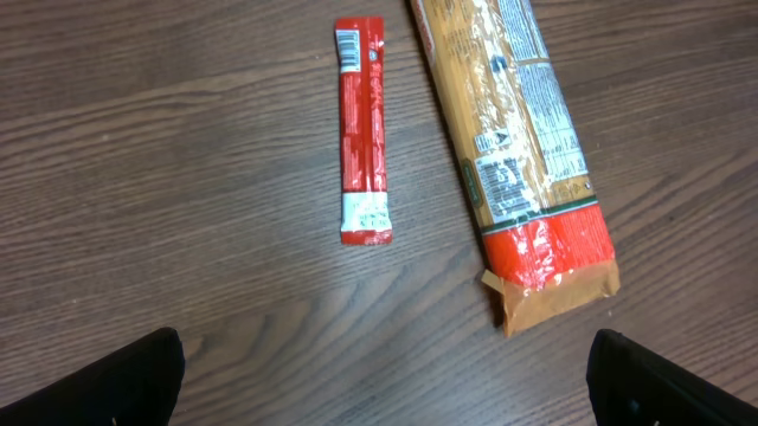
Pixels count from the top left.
lateral move to align with the red packet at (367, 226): left 0.3 inches
measured depth of the red packet: 9.9 inches
